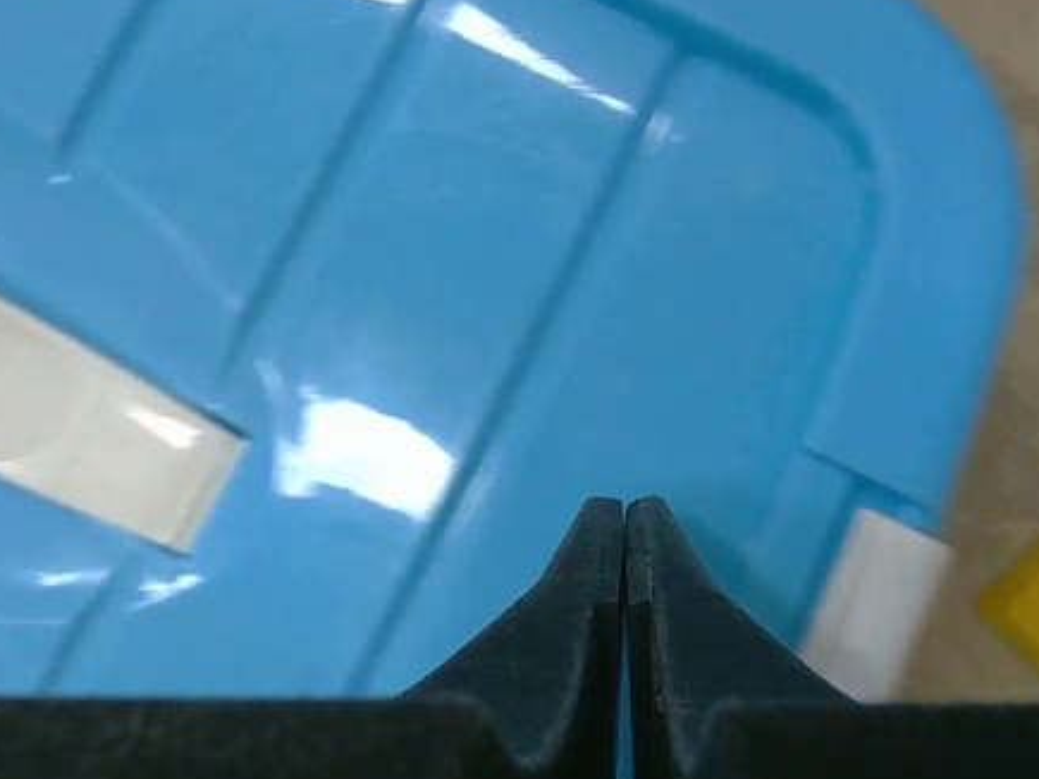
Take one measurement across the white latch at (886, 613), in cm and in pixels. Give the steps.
True size ≈ 1.4 cm
Edges: (826, 588), (921, 627)
Apparent size = √((921 − 826)² + (627 − 588)²) = 103 px
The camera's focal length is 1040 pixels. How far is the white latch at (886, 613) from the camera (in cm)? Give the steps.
Distance from the camera = focal length × true size / apparent size = 1040 × 1.4 / 103 = 14.1 cm
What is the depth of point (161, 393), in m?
0.156
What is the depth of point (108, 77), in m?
0.163
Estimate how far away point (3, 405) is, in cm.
15.6
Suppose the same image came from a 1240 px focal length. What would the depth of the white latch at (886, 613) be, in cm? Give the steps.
Distance from the camera = focal length × true size / apparent size = 1240 × 1.4 / 103 = 16.9 cm
